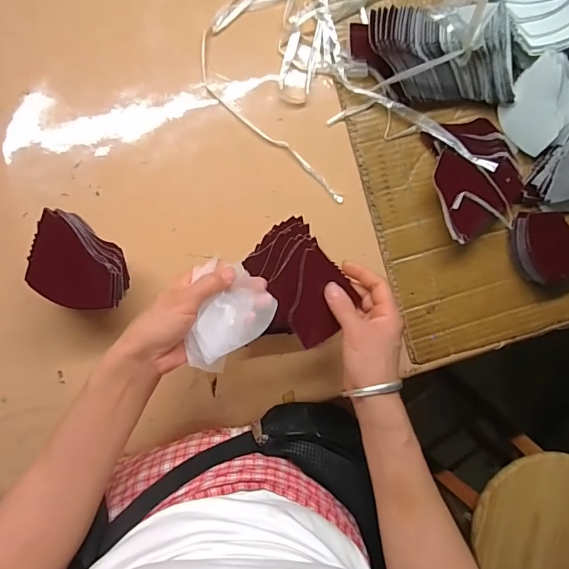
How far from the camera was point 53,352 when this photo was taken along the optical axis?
19.18 inches

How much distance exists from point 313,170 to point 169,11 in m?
0.250

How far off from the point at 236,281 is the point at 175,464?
19.3 centimetres

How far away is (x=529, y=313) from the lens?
54.0cm

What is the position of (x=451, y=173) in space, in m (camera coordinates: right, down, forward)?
(0.195, -0.129, 0.498)

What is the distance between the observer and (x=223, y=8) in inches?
19.83

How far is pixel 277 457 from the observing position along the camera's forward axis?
43.7 cm

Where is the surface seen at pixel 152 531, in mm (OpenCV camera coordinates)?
(-106, 197, 341)

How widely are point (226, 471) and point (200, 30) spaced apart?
48.7 cm

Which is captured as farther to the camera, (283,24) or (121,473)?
(283,24)

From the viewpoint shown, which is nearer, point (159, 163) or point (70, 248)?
point (70, 248)

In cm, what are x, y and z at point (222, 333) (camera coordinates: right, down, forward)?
(-5.4, 4.3, 37.3)

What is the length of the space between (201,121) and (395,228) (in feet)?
0.881

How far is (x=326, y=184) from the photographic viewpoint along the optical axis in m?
0.521

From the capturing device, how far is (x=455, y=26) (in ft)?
1.437

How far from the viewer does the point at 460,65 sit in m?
0.494

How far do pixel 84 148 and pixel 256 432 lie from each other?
0.376 metres

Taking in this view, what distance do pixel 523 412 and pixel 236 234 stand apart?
117.7 cm

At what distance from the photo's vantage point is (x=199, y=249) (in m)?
0.511

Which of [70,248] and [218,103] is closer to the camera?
[70,248]

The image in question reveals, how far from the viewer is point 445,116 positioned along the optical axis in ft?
1.757
